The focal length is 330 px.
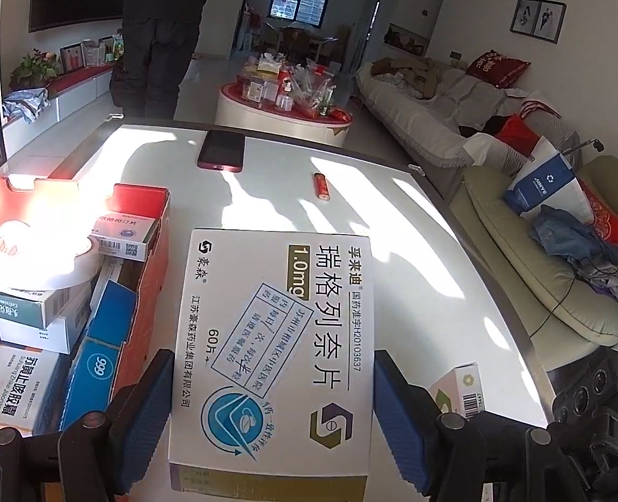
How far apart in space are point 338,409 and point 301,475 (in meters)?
0.025

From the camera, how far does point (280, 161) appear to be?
0.575m

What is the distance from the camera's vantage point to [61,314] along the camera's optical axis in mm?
161

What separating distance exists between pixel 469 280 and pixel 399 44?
5.169 m

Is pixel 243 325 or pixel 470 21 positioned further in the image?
pixel 470 21

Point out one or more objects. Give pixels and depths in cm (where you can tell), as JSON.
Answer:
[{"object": "small red lighter", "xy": [320, 185], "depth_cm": 53.1}, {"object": "open red cardboard carton", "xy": [149, 284]}, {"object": "dark red phone", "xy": [222, 151], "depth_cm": 53.3}, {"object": "white counter", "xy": [410, 241], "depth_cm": 49.4}]

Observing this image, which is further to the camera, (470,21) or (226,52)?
(226,52)

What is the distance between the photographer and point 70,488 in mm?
37

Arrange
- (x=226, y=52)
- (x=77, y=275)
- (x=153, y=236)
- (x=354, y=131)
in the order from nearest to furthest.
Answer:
(x=77, y=275) < (x=153, y=236) < (x=354, y=131) < (x=226, y=52)

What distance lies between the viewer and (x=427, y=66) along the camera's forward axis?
309.0cm

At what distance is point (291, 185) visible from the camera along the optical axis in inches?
20.46

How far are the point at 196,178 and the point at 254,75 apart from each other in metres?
1.242

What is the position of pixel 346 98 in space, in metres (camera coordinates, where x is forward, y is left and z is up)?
(3.651, -0.493, 1.843)

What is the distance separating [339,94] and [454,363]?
4.004 metres

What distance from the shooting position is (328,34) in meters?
5.084

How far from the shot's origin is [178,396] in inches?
3.63

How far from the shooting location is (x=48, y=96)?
1.316 m

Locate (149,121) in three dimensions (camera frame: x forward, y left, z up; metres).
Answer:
(0.593, 0.330, 0.279)
